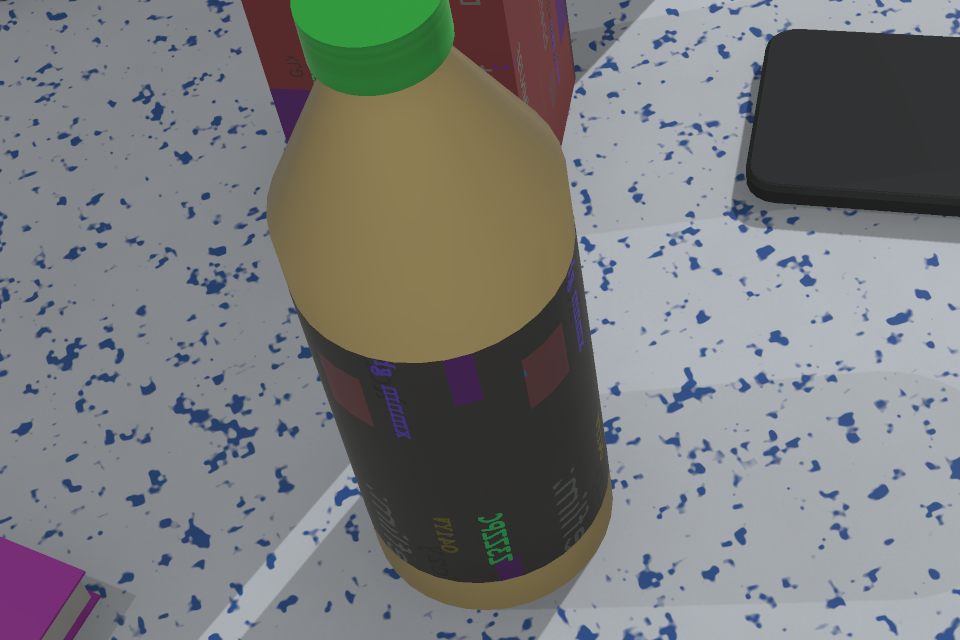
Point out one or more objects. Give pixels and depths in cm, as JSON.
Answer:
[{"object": "bottle", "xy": [443, 305], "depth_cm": 36.5}]

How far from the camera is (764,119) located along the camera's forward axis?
550mm

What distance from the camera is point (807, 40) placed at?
568 mm

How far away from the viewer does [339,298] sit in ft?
1.21

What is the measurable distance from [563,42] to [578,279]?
17.2 cm

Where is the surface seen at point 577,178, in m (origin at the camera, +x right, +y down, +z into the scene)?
(0.031, -0.044, 0.556)

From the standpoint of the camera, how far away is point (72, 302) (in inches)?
21.79

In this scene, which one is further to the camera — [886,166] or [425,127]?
[886,166]

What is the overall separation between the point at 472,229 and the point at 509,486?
8.6 centimetres

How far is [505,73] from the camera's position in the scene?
1.597 feet

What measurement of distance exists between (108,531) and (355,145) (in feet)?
0.63

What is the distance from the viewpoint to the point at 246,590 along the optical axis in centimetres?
48.3

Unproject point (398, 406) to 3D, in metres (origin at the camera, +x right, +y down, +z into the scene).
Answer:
(-0.018, 0.019, 0.396)

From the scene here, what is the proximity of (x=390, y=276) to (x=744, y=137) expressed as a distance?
0.737ft

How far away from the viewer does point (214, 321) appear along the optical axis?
21.31 inches

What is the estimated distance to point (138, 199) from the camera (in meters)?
0.58

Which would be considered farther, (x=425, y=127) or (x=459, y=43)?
(x=459, y=43)

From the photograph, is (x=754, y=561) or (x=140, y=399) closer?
(x=754, y=561)
